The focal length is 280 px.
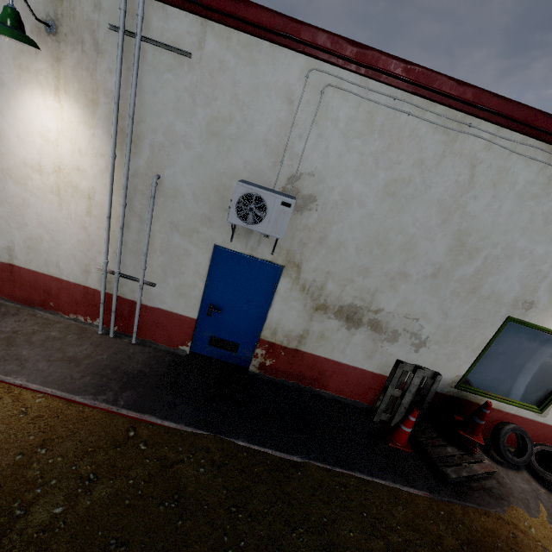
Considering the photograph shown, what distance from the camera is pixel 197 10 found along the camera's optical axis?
3.12m

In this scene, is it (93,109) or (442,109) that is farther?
(93,109)

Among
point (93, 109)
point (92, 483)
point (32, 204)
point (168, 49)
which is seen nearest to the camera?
point (92, 483)

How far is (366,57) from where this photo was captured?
3.16 metres

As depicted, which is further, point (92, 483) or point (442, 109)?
point (442, 109)

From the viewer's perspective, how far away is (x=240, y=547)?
2887 mm

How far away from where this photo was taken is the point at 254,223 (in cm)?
372

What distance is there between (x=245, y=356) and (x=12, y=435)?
3.14m

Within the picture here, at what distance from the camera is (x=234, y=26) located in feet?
10.3

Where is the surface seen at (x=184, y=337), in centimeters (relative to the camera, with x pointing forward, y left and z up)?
(493, 164, -110)

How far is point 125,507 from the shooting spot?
2900 millimetres

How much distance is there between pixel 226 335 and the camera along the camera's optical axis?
4945 millimetres

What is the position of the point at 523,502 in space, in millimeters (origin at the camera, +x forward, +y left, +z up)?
(4398, -3938, -3608)

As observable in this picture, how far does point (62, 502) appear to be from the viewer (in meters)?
2.77

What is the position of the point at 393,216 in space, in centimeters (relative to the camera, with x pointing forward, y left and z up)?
(390, -167, 84)

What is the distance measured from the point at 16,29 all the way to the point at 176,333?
4.23 metres

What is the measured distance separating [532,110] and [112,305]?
6.41 m

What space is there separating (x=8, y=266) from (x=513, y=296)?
26.7ft

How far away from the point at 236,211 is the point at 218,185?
57 centimetres

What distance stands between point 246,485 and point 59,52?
5.84m

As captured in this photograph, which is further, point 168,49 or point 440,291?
point 440,291

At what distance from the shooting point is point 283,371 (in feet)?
16.7

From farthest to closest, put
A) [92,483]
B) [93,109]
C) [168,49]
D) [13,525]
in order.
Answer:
1. [93,109]
2. [168,49]
3. [92,483]
4. [13,525]
